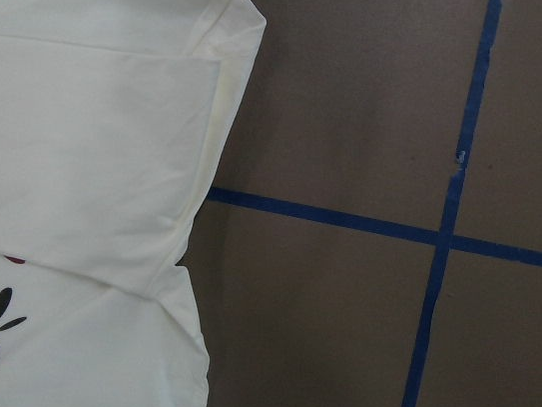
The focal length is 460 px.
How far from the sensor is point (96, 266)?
0.325m

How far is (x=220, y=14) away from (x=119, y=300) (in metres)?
0.209

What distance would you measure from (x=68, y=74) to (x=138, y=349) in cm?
19.8

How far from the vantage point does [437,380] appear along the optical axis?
1.071 feet

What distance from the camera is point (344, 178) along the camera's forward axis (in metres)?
0.324

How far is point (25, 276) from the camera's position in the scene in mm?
329

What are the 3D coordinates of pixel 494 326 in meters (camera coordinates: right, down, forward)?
(0.160, 0.088, 0.324)

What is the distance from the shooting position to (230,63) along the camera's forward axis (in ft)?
1.048

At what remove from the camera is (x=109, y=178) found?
325 millimetres

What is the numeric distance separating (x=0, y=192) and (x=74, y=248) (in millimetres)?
65

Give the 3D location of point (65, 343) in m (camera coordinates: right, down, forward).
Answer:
(-0.144, 0.098, 0.330)

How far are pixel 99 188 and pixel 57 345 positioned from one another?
114 mm

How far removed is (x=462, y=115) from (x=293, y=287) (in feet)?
0.558

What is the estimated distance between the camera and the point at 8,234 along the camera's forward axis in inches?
12.94

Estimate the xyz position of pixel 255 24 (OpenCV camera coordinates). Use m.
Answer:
(-0.011, -0.123, 0.317)

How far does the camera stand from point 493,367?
1.066ft

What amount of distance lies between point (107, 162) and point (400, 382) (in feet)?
0.850

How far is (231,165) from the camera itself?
327mm
